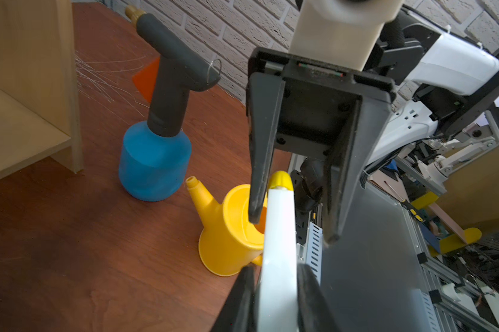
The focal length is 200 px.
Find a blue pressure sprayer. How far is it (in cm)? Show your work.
Location: (156, 154)
Edge pixels: (166, 198), (173, 33)
Size in pixels = √((173 − 166)² + (198 − 33)²) = 165 px
Real size ≈ 23.2 cm
Distance from the camera = focal length × real size ÷ size in pixels = 200 × 23.2 ÷ 165 = 28.1 cm
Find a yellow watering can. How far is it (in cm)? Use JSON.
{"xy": [230, 238], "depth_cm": 25.8}
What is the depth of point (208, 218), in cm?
29.6
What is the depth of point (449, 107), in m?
0.36
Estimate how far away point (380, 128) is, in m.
0.12
